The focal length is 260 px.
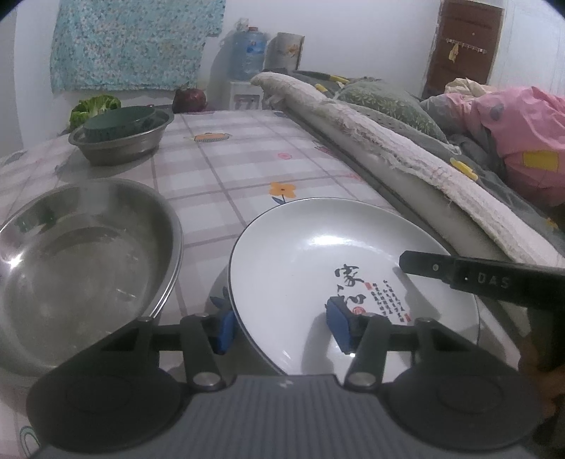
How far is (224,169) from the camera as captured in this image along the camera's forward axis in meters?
0.325

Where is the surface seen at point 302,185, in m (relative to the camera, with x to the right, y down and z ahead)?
(0.022, -0.067, 0.318)

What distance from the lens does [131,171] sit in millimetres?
296

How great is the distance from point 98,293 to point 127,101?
2110mm

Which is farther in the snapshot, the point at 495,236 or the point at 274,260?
the point at 495,236

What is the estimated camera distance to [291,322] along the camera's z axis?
0.537 feet

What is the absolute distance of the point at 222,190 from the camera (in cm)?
28.5

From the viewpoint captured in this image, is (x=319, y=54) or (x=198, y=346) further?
(x=319, y=54)

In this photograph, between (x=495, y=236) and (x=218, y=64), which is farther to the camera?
(x=218, y=64)

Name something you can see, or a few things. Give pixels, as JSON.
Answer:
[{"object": "single dark green round dish", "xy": [118, 121]}]

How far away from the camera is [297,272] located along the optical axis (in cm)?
19.5

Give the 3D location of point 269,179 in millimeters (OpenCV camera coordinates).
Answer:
(-18, -75, 319)

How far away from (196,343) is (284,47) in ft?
7.237

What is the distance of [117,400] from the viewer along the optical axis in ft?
0.145

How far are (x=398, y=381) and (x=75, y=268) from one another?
230 mm

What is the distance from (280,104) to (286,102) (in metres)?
0.027

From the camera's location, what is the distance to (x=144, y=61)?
56.09 inches

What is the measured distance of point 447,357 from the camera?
0.061 m
